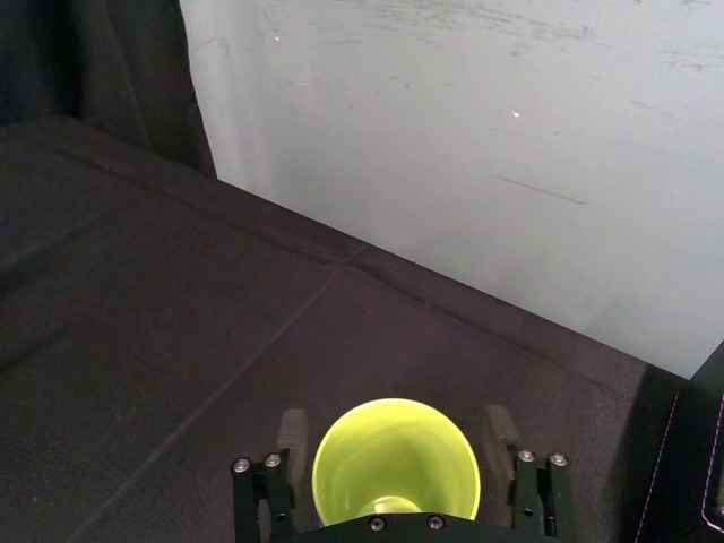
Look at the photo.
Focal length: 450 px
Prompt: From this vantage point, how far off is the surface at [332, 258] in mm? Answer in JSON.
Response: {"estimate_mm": 419}

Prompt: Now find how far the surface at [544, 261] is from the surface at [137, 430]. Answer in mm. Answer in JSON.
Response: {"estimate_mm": 544}

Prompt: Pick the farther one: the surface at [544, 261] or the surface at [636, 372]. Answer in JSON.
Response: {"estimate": "surface at [544, 261]"}

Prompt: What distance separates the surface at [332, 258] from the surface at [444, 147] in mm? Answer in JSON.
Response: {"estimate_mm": 303}

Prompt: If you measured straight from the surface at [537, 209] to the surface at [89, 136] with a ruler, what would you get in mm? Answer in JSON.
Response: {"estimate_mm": 629}

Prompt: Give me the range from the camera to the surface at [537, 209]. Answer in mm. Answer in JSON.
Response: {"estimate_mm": 594}

